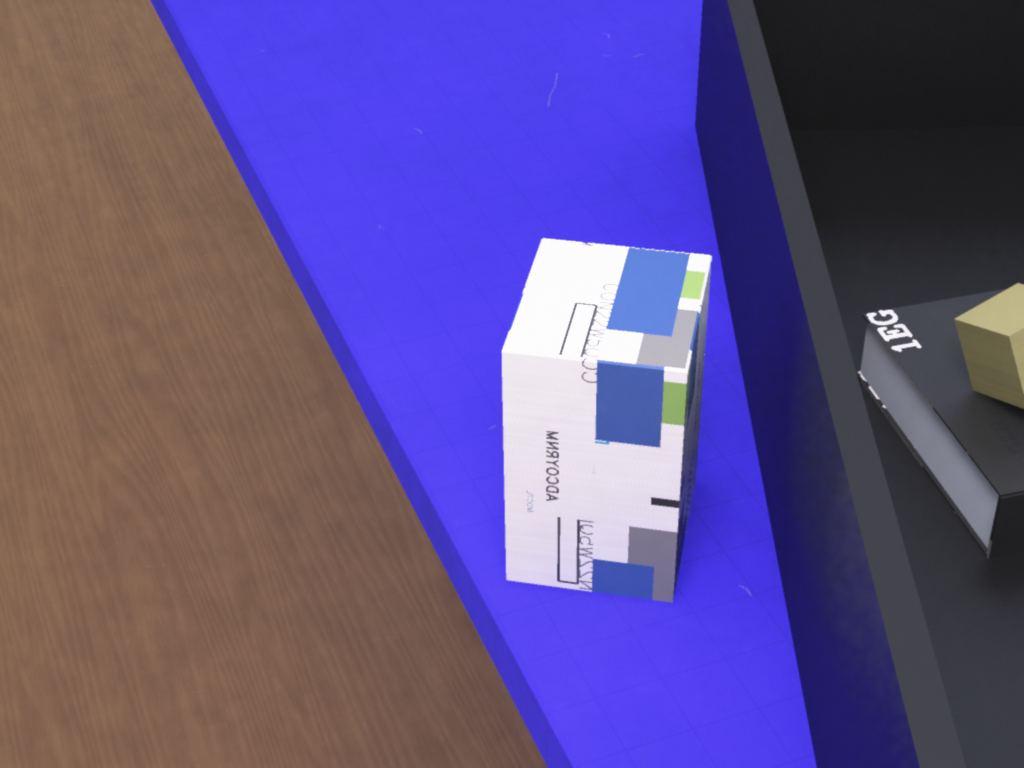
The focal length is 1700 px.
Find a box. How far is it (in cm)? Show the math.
Pixel: (603, 417)
Opposite edges: (586, 590), (611, 245)
Size in pixels = sqrt((611 - 586)^2 + (590 - 245)^2) = 346 px
True size: about 13.3 cm
Depth = focal length * true size / size in pixels = 1700 * 13.3 / 346 = 65.3 cm
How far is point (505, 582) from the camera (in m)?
0.663
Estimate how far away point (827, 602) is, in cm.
56.3
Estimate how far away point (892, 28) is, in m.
0.902
